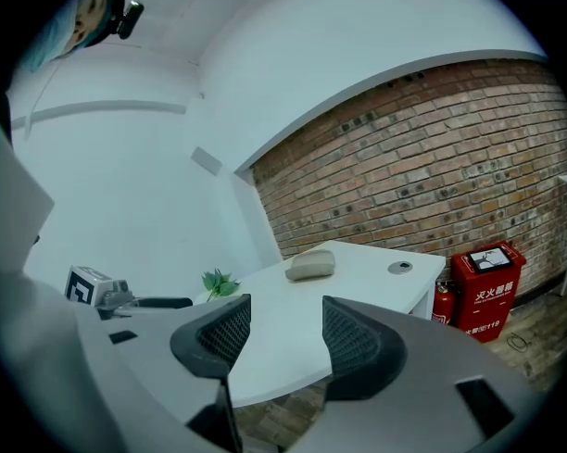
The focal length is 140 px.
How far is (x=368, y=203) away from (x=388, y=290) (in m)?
0.516

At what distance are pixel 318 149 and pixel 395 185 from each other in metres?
0.450

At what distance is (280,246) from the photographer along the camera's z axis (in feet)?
3.506

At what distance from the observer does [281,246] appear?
106.5 cm

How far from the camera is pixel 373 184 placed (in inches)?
24.19

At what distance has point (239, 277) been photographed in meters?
0.908

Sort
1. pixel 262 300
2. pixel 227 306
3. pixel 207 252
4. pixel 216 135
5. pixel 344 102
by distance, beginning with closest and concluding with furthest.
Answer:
pixel 227 306, pixel 262 300, pixel 344 102, pixel 207 252, pixel 216 135

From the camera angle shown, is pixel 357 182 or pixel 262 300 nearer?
pixel 262 300

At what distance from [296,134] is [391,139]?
0.527 m

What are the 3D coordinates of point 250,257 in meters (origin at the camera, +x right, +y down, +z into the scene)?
(-0.232, 0.216, 0.957)

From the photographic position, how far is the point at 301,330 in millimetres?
249

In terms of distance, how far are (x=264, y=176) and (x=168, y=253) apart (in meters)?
0.798

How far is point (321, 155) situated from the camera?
72.8cm

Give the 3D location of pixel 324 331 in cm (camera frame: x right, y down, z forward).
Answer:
(3.1, 7.9, 8.8)

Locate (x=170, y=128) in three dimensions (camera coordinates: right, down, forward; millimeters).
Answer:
(-849, -738, 742)

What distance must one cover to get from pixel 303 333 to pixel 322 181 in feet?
2.390

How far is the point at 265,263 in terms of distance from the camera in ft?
3.197

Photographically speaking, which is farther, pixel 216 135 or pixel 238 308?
pixel 216 135

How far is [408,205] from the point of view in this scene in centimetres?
53.9

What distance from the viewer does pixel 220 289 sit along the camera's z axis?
1.778 ft

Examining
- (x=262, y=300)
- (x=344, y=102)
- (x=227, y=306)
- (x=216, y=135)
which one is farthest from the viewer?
(x=216, y=135)

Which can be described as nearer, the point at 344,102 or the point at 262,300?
the point at 262,300

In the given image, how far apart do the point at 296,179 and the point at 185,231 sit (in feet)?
2.465
